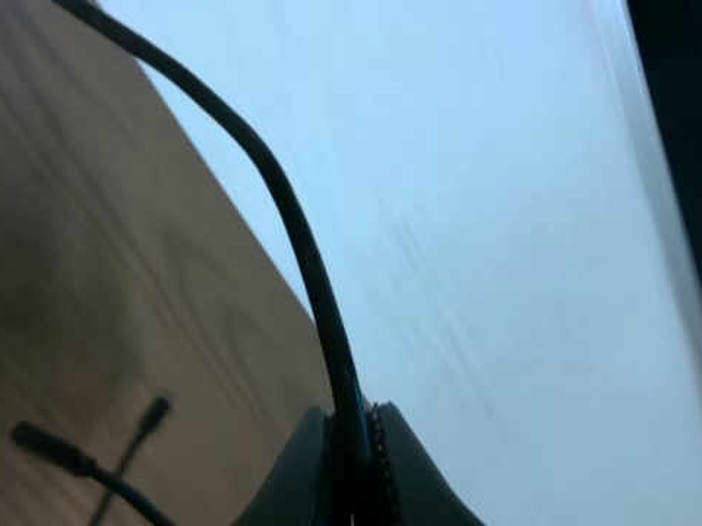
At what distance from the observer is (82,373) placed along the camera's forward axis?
0.989 ft

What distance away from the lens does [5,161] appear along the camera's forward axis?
0.971 feet

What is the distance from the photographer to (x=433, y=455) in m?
0.617

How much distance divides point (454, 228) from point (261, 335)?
0.698 ft

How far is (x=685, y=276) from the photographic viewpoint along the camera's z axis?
1.422 feet

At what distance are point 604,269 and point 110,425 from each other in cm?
42.7

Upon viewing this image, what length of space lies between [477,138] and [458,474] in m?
0.449

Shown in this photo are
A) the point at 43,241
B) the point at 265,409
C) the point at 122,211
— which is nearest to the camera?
the point at 43,241

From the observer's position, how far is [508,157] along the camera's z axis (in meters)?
0.405

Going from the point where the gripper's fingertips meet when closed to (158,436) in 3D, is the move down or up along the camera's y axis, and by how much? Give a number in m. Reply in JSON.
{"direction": "down", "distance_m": 0.090}

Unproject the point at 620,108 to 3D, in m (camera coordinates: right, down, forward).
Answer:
(0.212, -0.121, 0.372)

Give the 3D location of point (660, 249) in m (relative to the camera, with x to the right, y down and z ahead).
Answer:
(0.277, -0.012, 0.424)

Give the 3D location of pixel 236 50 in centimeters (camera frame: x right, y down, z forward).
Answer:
(-9.8, -18.1, 40.3)

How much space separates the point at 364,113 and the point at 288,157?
0.276ft

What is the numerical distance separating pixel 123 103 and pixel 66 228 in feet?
0.443

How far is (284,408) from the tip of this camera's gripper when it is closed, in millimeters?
392

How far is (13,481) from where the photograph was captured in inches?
9.91

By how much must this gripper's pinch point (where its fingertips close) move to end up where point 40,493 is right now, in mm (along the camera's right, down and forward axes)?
(-172, 95, 166)

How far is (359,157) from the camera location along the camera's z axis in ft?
1.409

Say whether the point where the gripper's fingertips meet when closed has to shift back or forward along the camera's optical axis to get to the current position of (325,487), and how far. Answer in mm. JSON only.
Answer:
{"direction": "back", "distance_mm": 26}

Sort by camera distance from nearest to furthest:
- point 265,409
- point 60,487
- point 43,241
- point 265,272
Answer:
1. point 60,487
2. point 43,241
3. point 265,409
4. point 265,272

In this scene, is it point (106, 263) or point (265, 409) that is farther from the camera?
point (265, 409)

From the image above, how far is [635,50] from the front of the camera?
1.164 feet

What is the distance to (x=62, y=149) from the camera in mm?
334

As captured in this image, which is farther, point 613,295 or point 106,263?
point 613,295

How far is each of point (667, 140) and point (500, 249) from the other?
0.518 feet

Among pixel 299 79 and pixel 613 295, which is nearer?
pixel 299 79
